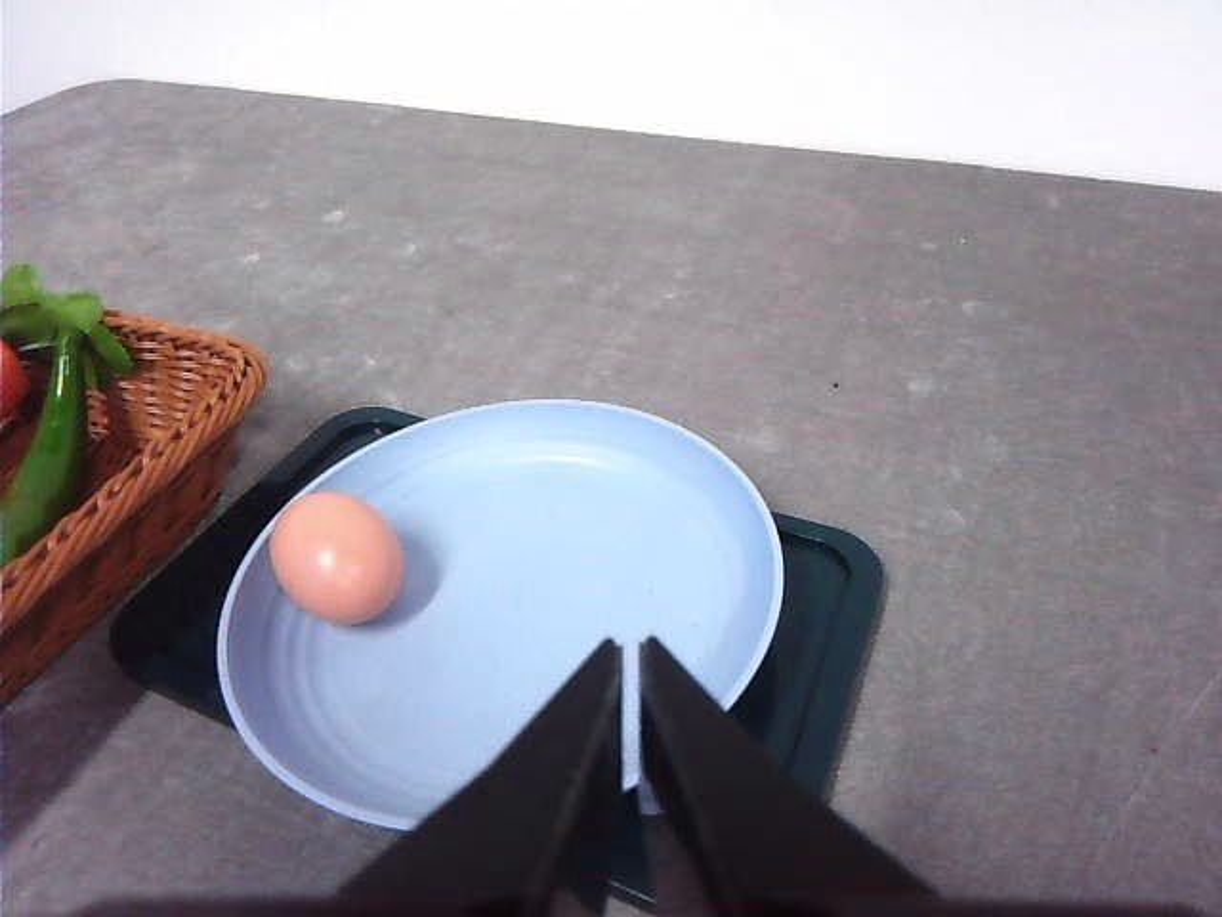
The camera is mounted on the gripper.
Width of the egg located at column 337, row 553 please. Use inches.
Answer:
around 1.9 inches
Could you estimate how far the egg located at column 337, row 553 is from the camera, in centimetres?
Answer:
around 30.3 centimetres
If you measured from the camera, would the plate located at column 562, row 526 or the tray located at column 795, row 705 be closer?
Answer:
the tray
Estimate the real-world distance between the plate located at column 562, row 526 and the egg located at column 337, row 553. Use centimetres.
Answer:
around 9.2 centimetres
